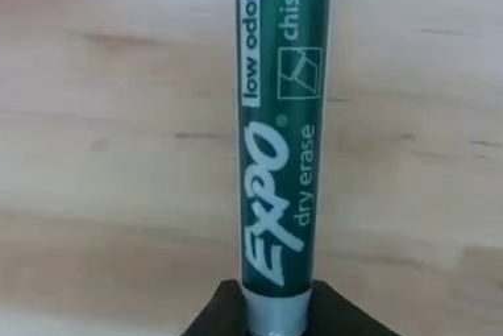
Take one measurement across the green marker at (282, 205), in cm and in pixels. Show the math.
Real span ≈ 1.4 cm
Edges: (241, 205), (316, 205)
Span in pixels = 316 - 241 = 75 px
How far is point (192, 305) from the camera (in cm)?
12.8
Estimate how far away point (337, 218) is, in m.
0.114
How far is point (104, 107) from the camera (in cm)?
10.9
